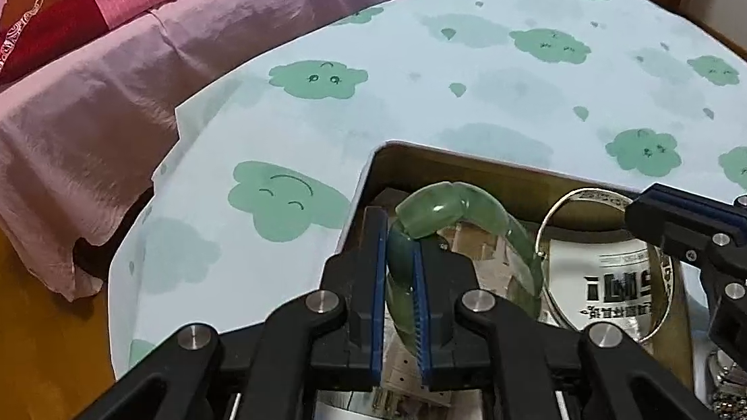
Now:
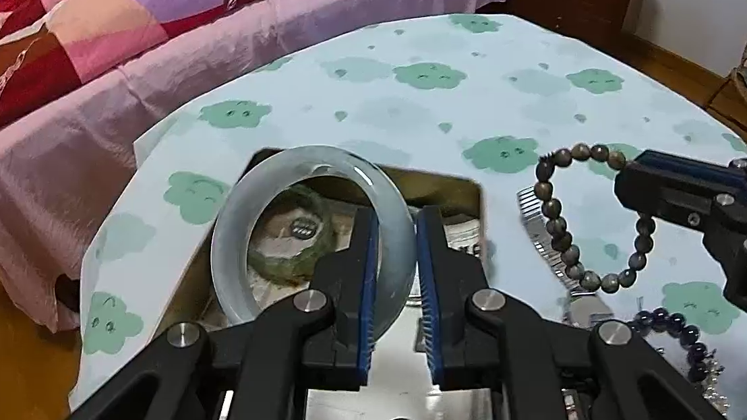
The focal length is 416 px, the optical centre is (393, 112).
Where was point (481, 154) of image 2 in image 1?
[625, 151]
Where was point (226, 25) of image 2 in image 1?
out of view
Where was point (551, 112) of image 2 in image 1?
[681, 103]
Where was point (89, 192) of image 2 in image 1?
[113, 151]
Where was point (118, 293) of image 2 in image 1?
hidden
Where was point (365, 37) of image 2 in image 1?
out of view
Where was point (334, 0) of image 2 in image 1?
out of view
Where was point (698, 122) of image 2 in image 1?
out of view
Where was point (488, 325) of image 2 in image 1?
on the gripper
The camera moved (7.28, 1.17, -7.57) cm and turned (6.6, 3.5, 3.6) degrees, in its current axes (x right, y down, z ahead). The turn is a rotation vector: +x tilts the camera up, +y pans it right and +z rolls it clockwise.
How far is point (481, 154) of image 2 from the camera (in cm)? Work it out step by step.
Same point in image 1: (625, 151)
Lens distortion: too large to triangulate
Estimated depth ~ 33.1 cm
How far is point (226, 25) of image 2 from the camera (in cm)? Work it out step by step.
Same point in image 1: out of view, so can't triangulate
Estimated depth ~ 83.7 cm
